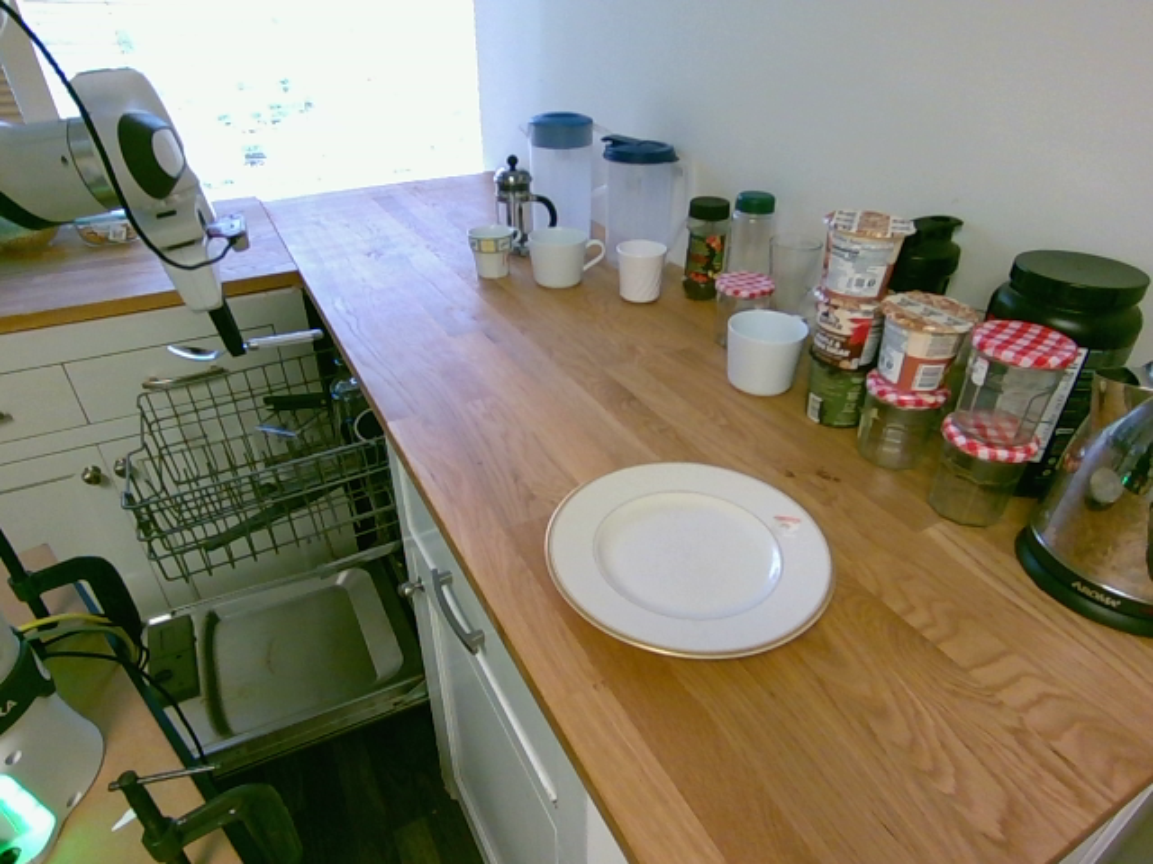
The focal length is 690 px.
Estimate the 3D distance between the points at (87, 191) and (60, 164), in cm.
3.1
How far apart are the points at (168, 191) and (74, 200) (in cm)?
8.6
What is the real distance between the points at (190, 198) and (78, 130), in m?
0.142
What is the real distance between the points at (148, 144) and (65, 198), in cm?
10.0
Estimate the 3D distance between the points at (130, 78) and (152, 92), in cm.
2.7
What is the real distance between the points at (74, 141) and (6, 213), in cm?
10.5
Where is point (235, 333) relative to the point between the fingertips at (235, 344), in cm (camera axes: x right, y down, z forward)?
1.0, -1.2, -2.0
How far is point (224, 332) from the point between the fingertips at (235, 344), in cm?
3.1
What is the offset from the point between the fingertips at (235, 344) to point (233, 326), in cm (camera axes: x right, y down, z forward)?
1.1, -2.1, -2.7
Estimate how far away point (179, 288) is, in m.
0.811
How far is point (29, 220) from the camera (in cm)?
71.8
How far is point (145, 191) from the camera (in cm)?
72.5
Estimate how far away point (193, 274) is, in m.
0.810
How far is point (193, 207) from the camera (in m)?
0.821
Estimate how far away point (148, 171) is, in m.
0.716
